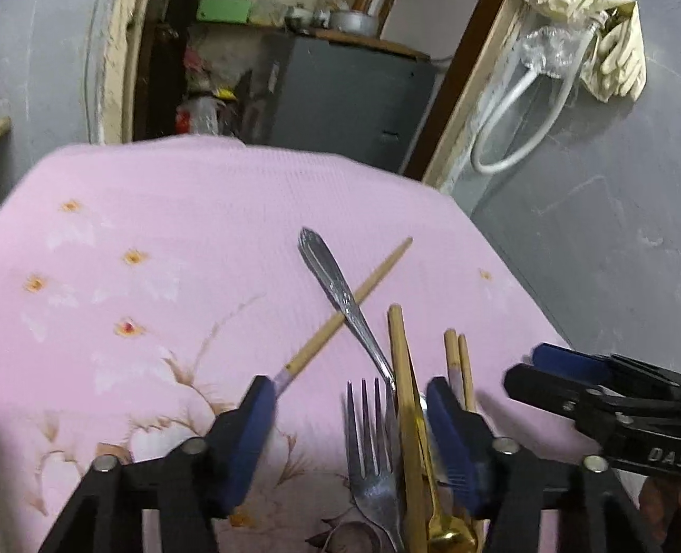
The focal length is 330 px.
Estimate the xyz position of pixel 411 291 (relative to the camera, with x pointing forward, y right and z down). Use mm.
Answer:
(218, 49, 10)

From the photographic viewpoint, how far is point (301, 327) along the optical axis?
0.167 metres

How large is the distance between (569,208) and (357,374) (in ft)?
2.010

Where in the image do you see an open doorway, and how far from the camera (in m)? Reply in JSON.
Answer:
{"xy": [276, 39], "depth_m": 0.832}

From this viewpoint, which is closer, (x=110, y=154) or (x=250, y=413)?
(x=250, y=413)

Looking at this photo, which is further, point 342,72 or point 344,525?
point 342,72

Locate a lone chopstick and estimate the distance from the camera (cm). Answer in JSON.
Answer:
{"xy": [324, 334], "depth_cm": 16.7}

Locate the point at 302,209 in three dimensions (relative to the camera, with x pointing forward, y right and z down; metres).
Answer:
(0.239, -0.028, -0.050)

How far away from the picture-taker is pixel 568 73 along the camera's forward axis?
1.301ft

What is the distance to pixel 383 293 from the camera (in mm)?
208

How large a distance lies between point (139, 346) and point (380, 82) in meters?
0.984

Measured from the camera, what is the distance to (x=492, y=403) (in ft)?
0.542

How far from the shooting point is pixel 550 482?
0.185ft

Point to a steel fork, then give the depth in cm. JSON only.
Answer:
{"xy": [373, 461], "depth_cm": 12.4}

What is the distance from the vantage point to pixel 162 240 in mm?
174

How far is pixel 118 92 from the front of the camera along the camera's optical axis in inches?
15.12

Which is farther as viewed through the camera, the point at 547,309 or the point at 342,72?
the point at 342,72

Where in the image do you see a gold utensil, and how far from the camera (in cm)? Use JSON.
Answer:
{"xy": [444, 534], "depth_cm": 10.0}

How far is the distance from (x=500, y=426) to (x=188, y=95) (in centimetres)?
167.7

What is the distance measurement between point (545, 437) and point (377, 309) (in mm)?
137

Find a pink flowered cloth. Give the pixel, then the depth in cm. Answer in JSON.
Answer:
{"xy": [145, 250], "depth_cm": 16.4}

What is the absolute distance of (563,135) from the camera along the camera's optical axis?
51.6 cm
